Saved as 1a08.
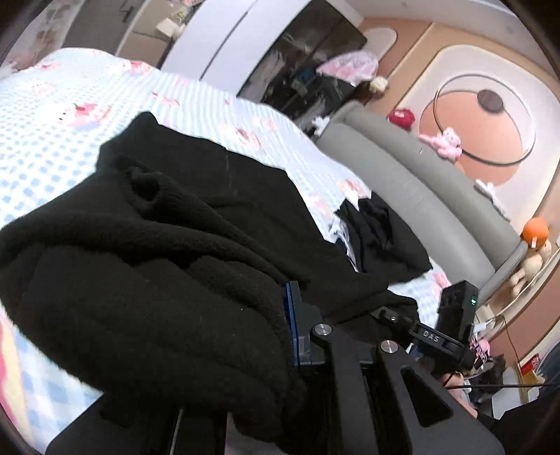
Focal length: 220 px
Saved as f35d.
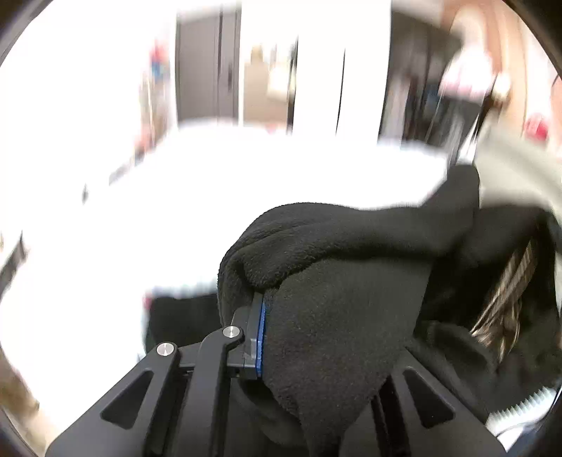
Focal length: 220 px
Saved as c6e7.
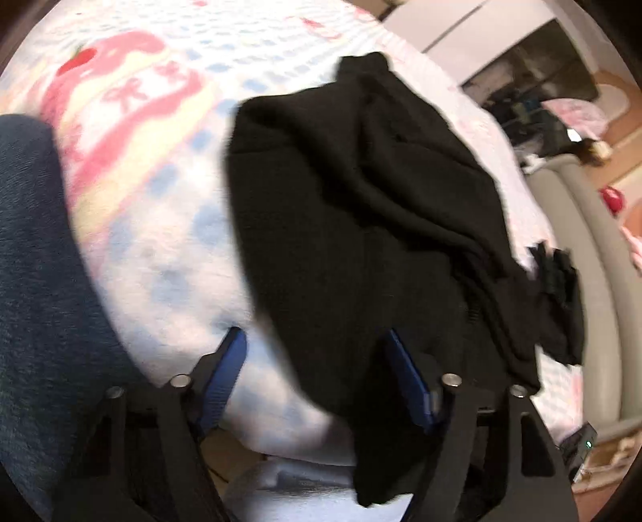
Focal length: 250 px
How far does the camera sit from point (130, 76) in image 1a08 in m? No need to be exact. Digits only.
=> 0.5
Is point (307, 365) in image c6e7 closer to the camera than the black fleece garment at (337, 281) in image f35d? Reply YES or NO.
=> NO
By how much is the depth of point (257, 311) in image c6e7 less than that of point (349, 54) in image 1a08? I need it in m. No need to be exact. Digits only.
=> 1.3
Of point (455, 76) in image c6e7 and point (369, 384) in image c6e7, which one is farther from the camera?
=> point (455, 76) in image c6e7
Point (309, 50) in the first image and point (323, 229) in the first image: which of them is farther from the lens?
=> point (309, 50) in the first image
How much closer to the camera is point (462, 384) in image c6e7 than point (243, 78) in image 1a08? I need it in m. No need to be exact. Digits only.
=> 1.5
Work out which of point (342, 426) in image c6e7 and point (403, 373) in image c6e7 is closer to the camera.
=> point (403, 373) in image c6e7
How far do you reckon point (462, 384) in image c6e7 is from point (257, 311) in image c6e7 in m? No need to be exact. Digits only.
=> 0.1
